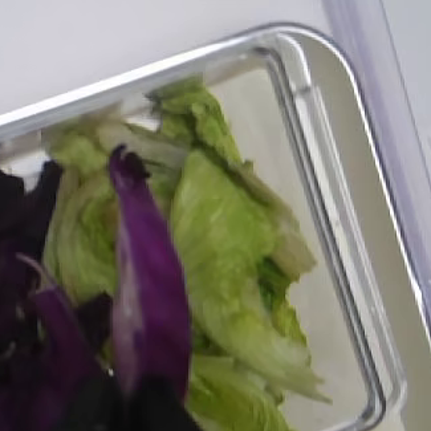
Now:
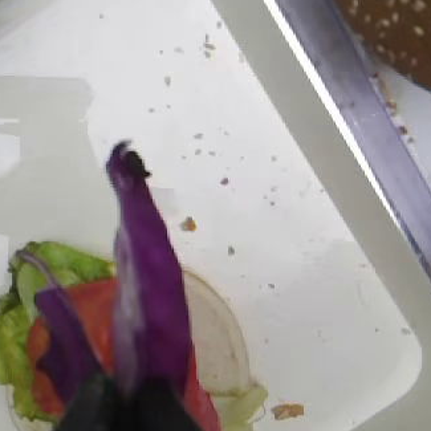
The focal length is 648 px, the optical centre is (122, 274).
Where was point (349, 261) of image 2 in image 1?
out of view
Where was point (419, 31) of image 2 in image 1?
out of view
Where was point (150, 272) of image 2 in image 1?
moved
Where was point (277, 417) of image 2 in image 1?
out of view
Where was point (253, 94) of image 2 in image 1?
out of view
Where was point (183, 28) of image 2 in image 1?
out of view
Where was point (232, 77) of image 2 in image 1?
out of view
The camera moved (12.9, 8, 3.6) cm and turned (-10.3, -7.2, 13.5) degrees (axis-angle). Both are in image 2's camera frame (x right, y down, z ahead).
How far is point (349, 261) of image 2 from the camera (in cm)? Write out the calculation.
Match in image 1: out of view, so can't triangulate
Estimated depth ~ 25.6 cm
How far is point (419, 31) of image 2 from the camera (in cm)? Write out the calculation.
Match in image 1: out of view, so can't triangulate
Estimated depth ~ 17.8 cm
